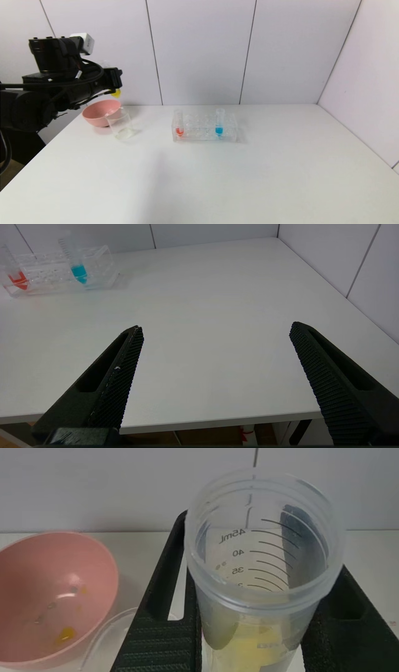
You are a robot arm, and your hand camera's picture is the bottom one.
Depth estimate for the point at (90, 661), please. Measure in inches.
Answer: Its depth is about 15.0 inches.
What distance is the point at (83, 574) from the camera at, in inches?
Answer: I'd say 15.9 inches.
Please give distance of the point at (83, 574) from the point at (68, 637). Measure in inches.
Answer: Somewhere around 2.9 inches.
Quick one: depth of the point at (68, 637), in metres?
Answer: The depth is 0.376 metres.
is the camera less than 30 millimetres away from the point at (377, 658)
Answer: No
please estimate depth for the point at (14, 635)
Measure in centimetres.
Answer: Roughly 36.7 centimetres.
